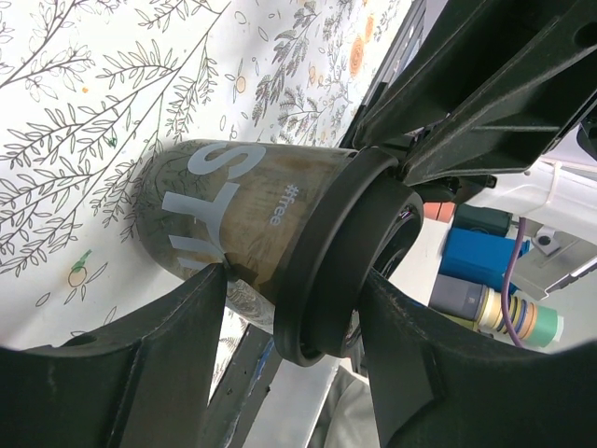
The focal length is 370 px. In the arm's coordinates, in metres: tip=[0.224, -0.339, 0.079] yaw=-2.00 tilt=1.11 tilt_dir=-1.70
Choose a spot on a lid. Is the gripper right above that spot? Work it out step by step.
Lid: at (317, 271)
Where the gripper would land: (153, 223)
Error right in the picture ≈ -0.022 m (measured parallel to the ground, though from here the point appears right of the landing spot)
Error up in the picture ≈ 0.025 m (measured parallel to the ground, though from here the point appears below the landing spot)
Picture right, in the arm's axes = (cos(yaw), sin(yaw)) = (cos(-2.00), sin(-2.00)) = (-0.416, -0.909)
Picture up, in the arm's axes = (-sin(yaw), cos(yaw)) = (0.909, -0.416)
Move = error right × picture right + error up × picture up = -0.022 × (-0.416, -0.909) + 0.025 × (0.909, -0.416) = (0.032, 0.010) m
Target = tip + move = (0.224, -0.339) + (0.032, 0.010) = (0.256, -0.329) m
Length of the move = √(0.032² + 0.010²) = 0.034 m
Lined up (within 0.02 m)? 0.034 ≥ 0.02, so no
